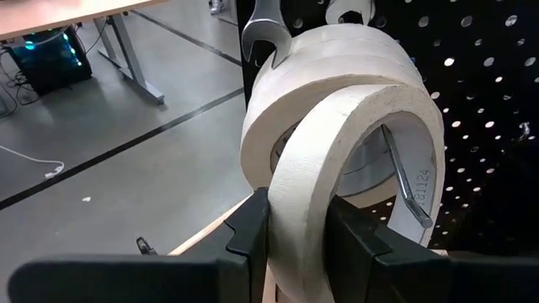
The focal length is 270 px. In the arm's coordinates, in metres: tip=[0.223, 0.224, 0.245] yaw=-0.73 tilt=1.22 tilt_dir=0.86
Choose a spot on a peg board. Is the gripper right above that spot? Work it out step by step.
Peg board: at (488, 100)
Going straight down, the gripper lands at: (296, 201)
Offset right in the picture: about 0.147 m
Offset up in the picture: about 0.103 m
Picture right, in the arm's axes = (cos(yaw), sin(yaw)) = (cos(-0.73), sin(-0.73)) = (0.745, -0.667)
Picture up, in the arm's axes = (-sin(yaw), cos(yaw)) = (0.667, 0.745)
Move = offset right * picture right + offset up * picture up = 0.147 * (0.745, -0.667) + 0.103 * (0.667, 0.745) = (0.178, -0.021) m
Target = tip + move = (0.223, 0.224) + (0.178, -0.021) = (0.401, 0.203) m
Length of the move = sqrt(0.178^2 + (-0.021)^2) = 0.179 m
Lined up (within 0.02 m)? 0.179 >= 0.02, so no
